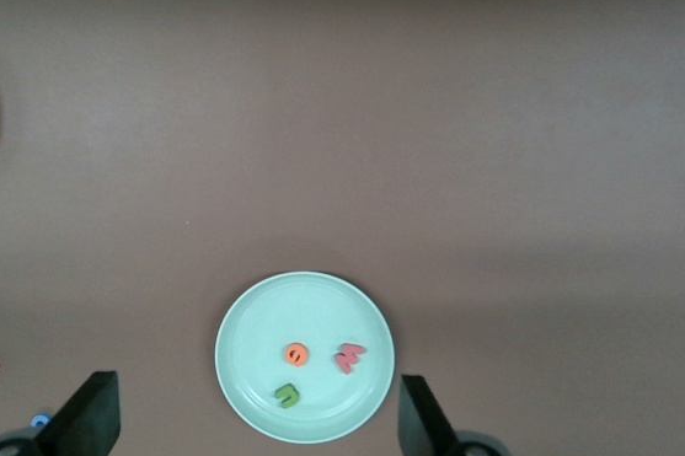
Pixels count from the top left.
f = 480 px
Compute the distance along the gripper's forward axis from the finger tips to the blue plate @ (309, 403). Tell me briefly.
36.4 centimetres or so.
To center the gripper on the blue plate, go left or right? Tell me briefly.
It's right for the blue plate.
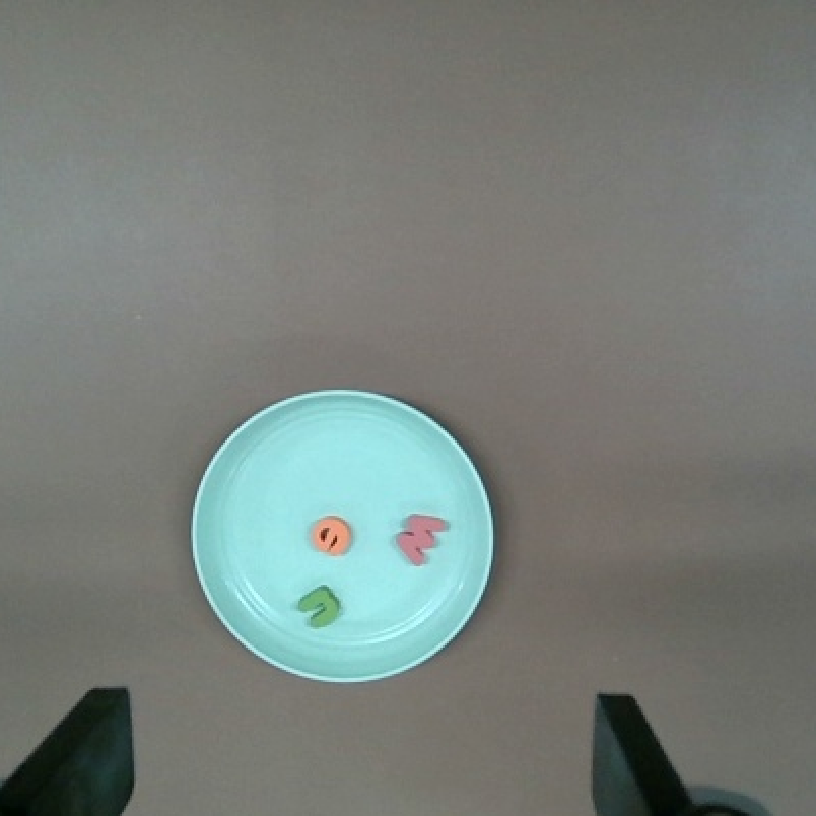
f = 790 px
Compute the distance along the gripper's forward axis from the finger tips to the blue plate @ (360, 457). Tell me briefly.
36.2 centimetres or so.
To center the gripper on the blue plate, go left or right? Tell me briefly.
It's left for the blue plate.
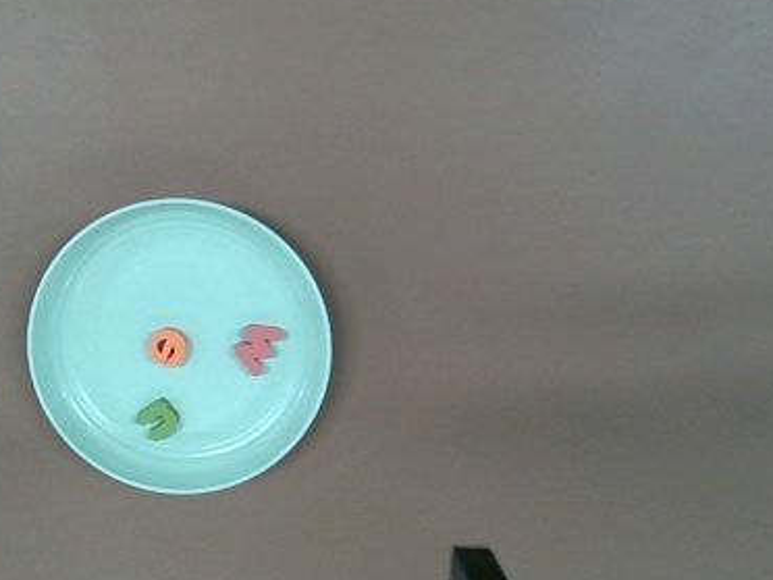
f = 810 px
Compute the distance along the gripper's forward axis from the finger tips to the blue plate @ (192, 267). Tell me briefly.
37.1 centimetres or so.
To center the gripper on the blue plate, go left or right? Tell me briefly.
It's left for the blue plate.
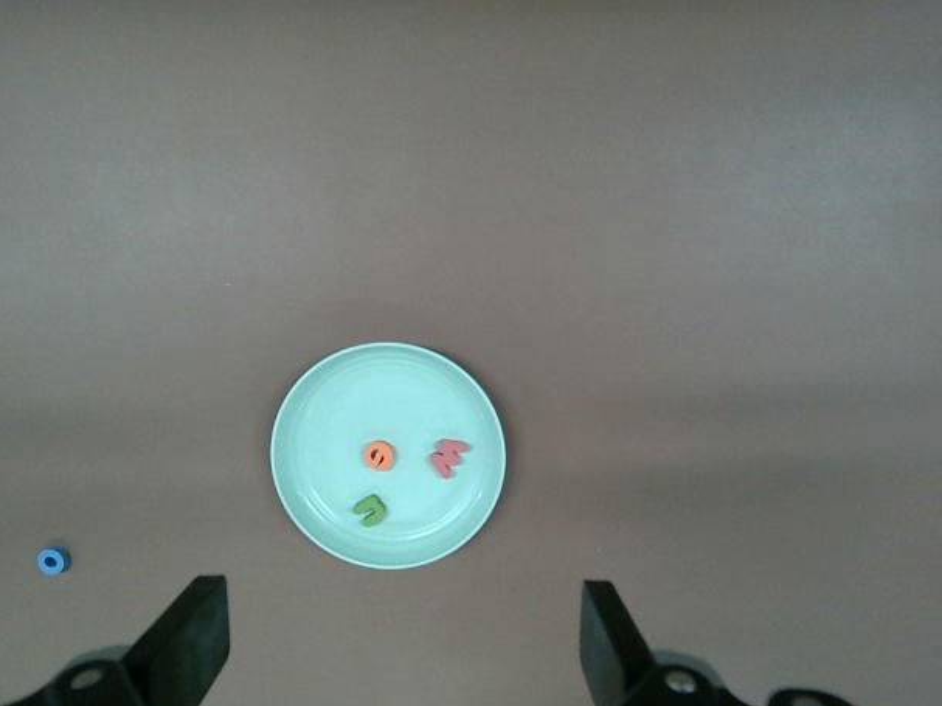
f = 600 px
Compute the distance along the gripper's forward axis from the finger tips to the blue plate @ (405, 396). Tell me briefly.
35.2 centimetres or so.
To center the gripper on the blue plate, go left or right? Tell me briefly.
It's left for the blue plate.
